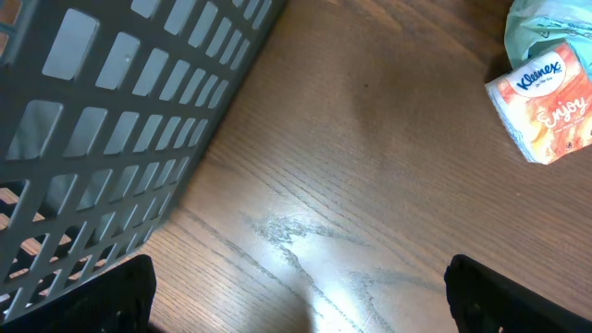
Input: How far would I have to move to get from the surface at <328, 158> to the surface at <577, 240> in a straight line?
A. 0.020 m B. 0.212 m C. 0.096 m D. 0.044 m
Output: B.
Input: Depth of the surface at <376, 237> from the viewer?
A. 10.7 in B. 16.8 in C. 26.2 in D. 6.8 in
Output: A.
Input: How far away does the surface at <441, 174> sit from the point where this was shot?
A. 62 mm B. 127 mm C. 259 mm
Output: C.
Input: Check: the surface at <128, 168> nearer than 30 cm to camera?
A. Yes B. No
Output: A.
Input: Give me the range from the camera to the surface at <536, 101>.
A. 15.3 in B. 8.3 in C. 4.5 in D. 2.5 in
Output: B.
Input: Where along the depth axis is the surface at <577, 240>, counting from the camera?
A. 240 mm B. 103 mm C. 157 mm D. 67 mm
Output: A.
